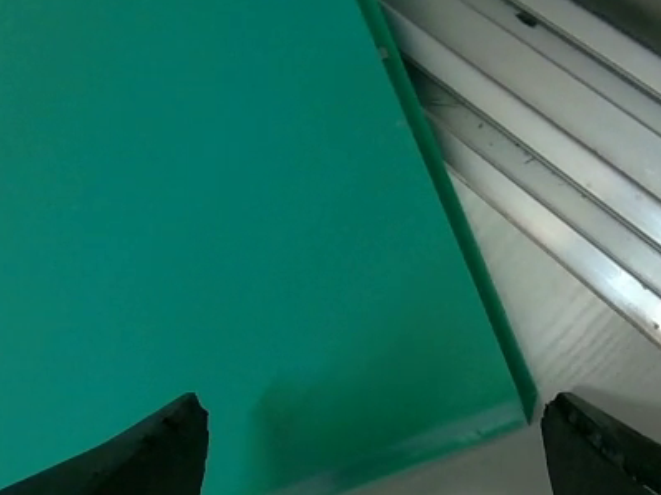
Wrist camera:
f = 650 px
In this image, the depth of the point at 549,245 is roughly 16.2 cm.
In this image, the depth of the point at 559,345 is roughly 15.6 cm.
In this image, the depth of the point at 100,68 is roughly 23.5 cm.
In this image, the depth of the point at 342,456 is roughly 16.8 cm.
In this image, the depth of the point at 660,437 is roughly 14.2 cm.
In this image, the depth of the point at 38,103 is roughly 24.8 cm.
